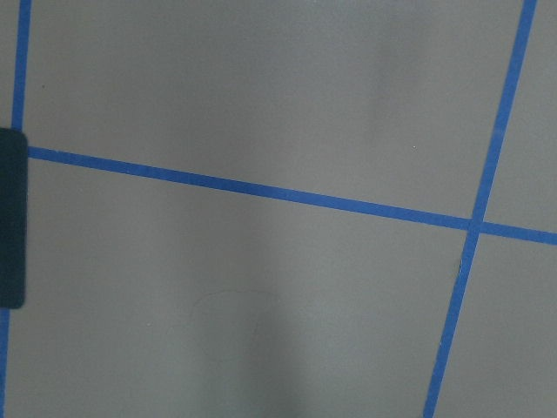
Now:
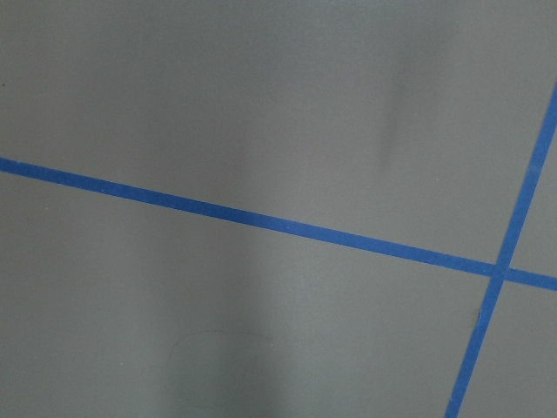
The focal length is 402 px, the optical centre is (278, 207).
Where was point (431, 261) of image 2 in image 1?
[414, 219]
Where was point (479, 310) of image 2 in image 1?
[460, 261]
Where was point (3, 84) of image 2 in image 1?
[43, 86]
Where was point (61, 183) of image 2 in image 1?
[93, 167]
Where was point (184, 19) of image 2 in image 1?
[192, 22]
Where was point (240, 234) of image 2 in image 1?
[247, 204]
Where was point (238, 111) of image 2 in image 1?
[240, 97]
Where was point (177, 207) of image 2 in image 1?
[191, 183]
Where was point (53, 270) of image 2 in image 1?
[88, 243]
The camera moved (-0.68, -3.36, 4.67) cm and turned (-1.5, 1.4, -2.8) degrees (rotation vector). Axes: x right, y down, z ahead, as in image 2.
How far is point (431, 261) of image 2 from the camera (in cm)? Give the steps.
Match in image 1: (414, 219)
Lens distortion: small
With the camera's turn undone = (414, 219) rotated by (1.5, -1.4, 2.8) degrees = (403, 215)
Parallax in y = 215 - 261 = -46 px
Pixels from centre = 215 - 207 = 8 px
Depth = (focal length · move down - pixels from centre · move ahead) / parallax = (402 · (-3.36) - 8 · 4.67) / (-46) = (-1350.72 - 37.36) / (-46) = -1388.08 / (-46) = 30.2 cm
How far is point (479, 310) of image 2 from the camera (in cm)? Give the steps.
Match in image 1: (460, 261)
Lens distortion: small
With the camera's turn undone = (460, 261) rotated by (1.5, -1.4, 2.8) degrees = (445, 258)
Parallax in y = 258 - 310 = -52 px
Pixels from centre = 258 - 207 = 51 px
Depth = (focal length · move down - pixels from centre · move ahead) / parallax = (402 · (-3.36) - 51 · 4.67) / (-52) = (-1350.72 - 238.17) / (-52) = -1588.89 / (-52) = 30.6 cm
